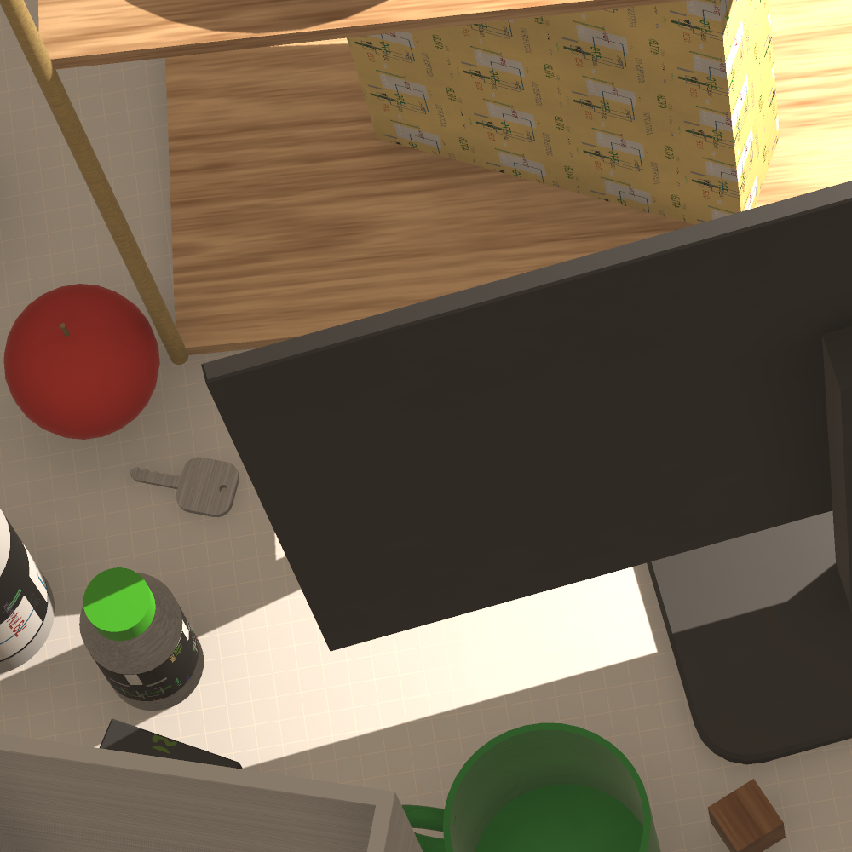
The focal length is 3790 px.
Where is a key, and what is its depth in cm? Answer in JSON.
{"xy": [198, 486], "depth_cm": 178.8}
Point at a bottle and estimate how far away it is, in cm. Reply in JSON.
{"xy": [141, 639], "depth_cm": 168.4}
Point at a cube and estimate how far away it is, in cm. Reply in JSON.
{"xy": [746, 820], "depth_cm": 167.6}
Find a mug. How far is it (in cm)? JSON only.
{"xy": [542, 797], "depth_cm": 171.2}
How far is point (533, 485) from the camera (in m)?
1.554
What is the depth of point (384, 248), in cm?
181.5
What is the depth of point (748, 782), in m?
1.682
